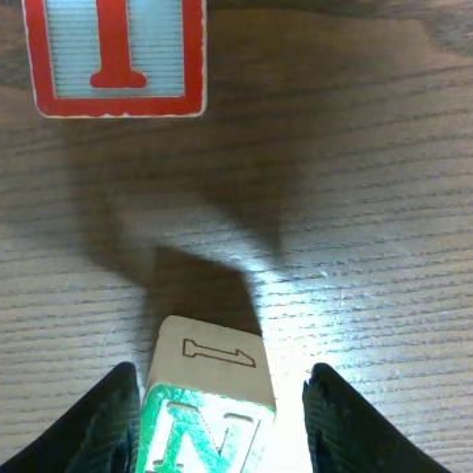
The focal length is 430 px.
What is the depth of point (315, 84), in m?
0.102
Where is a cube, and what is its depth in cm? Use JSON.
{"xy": [208, 406], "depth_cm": 9.1}
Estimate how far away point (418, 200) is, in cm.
11.2
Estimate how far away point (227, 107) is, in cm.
10.3
